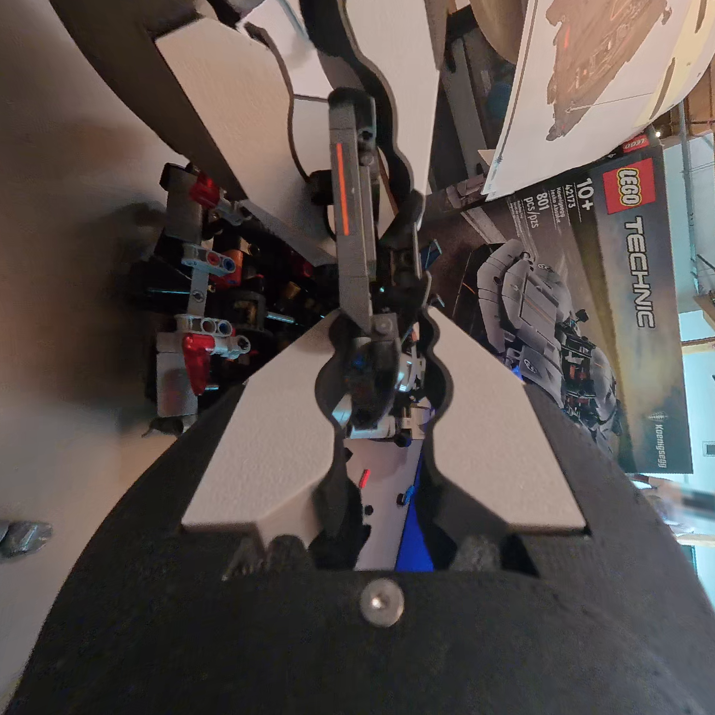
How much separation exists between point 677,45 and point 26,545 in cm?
46.2

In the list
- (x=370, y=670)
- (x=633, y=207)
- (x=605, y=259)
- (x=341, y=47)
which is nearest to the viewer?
(x=370, y=670)

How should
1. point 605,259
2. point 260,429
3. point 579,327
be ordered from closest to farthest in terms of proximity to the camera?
point 260,429
point 605,259
point 579,327

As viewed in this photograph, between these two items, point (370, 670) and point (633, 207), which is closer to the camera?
point (370, 670)

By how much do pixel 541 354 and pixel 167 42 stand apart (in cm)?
45.2

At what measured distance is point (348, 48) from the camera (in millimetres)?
105

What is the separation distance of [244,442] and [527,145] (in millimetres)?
288

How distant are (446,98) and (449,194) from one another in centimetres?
89.2

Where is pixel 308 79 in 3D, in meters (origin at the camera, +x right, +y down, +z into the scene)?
(-0.041, -0.239, 0.315)

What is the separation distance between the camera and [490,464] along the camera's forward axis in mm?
72

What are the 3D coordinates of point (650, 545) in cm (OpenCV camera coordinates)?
(4.8, 3.0, 5.8)

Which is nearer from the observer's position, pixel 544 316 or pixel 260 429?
pixel 260 429

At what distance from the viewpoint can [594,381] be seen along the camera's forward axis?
426 mm

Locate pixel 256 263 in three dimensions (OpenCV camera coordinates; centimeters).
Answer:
(-4.6, -4.4, 17.5)

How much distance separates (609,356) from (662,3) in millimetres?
310

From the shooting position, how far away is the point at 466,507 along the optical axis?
2.65 inches

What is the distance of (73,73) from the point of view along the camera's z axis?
0.168 metres

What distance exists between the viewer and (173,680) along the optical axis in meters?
0.046

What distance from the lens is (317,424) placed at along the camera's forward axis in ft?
0.273

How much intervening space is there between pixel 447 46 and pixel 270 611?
136.5 cm

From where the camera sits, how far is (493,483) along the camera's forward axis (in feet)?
0.225

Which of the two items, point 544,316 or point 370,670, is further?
point 544,316

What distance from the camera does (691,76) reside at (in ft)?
0.892
